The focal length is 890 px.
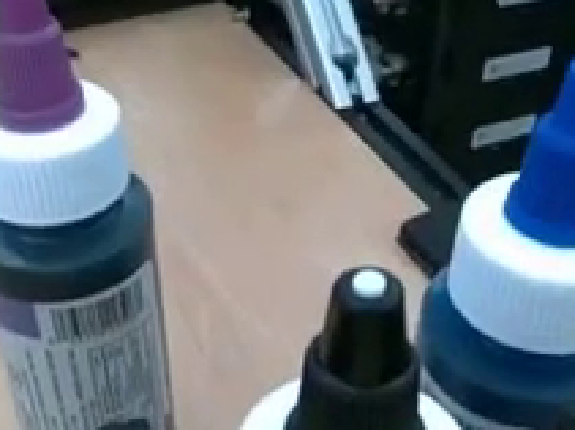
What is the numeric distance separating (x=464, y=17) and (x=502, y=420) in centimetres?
37.2

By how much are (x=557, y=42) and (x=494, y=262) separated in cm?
41.7

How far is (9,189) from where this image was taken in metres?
0.143

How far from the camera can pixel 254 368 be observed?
232 mm

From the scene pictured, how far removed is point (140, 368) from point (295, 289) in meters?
0.090

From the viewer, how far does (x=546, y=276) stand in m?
0.121

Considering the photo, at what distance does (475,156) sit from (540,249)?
0.417 meters

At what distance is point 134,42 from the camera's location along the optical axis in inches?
15.12

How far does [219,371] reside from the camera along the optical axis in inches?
9.08

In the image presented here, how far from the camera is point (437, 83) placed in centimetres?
49.2

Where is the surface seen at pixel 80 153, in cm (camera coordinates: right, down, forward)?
(-3.4, -1.0, 14.4)

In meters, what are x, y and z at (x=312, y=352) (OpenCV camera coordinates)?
(0.002, 0.014, 0.087)

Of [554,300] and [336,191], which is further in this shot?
[336,191]

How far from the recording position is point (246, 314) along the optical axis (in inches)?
9.78

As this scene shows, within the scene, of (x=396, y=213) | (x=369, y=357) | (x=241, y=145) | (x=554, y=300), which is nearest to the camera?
(x=369, y=357)

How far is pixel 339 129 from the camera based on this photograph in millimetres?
329

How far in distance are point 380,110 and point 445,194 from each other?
0.055 metres

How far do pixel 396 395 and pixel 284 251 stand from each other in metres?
0.188

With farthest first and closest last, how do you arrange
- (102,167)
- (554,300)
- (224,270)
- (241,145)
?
1. (241,145)
2. (224,270)
3. (102,167)
4. (554,300)

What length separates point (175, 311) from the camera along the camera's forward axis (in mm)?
249

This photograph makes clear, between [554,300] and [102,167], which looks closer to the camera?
[554,300]

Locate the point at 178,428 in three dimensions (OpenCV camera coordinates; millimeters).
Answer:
(-27, 53, 215)

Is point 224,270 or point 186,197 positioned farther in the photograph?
point 186,197
